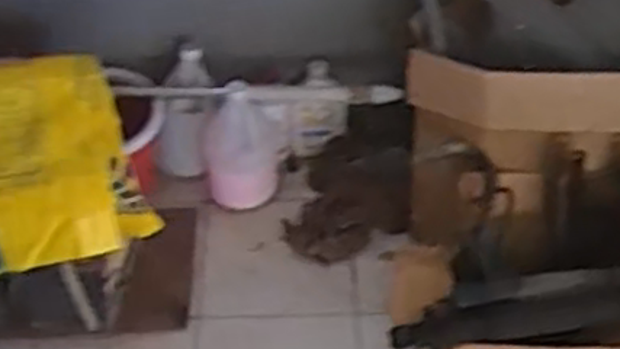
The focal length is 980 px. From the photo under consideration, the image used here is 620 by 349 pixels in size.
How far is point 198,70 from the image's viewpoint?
209.1cm

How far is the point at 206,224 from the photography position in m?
2.118

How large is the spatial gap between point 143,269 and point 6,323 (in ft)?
0.952

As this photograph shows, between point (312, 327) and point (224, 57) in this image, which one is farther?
point (224, 57)

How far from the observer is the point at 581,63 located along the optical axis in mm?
1789

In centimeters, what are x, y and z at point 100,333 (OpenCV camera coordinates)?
(-41.4, 31.5, 193.0)

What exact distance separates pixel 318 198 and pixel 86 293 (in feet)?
1.799

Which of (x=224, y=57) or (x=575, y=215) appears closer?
(x=575, y=215)

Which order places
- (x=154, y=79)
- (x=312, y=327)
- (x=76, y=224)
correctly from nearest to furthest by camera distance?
(x=76, y=224), (x=312, y=327), (x=154, y=79)

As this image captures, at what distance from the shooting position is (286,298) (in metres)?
1.960

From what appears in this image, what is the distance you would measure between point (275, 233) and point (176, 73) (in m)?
0.403

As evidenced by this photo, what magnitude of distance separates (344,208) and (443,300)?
0.440 meters

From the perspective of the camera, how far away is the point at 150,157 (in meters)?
2.197

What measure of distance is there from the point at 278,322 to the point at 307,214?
292 mm

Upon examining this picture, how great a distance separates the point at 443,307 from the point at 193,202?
2.249ft

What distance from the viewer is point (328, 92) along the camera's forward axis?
210.7 centimetres

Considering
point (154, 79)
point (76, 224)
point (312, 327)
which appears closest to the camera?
point (76, 224)

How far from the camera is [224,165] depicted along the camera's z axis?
210.7 cm

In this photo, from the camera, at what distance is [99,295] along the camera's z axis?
6.060ft

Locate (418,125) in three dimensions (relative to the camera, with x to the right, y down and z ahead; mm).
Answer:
(208, -93, 1873)

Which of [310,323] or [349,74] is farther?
[349,74]

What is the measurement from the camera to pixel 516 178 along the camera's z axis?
1823 millimetres

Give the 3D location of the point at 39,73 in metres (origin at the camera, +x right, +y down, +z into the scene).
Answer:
(-0.491, -0.183, 1.771)
